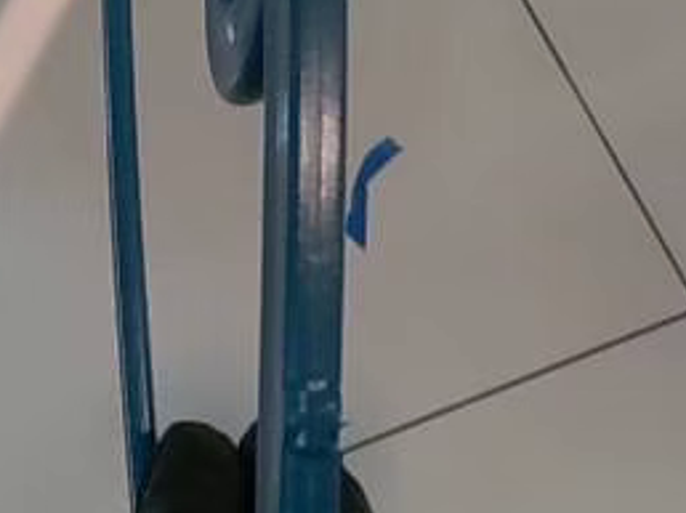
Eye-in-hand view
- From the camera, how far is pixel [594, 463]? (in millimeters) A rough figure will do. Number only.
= 669
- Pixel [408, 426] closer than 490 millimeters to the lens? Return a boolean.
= false
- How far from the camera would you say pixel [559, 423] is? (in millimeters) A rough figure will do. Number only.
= 676
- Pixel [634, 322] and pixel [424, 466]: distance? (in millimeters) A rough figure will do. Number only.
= 159
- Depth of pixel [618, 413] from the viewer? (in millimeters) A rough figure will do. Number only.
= 681
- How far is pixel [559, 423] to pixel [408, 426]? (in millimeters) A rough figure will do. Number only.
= 91
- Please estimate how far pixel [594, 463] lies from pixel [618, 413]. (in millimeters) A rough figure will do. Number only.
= 35
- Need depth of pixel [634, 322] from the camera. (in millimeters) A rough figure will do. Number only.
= 701
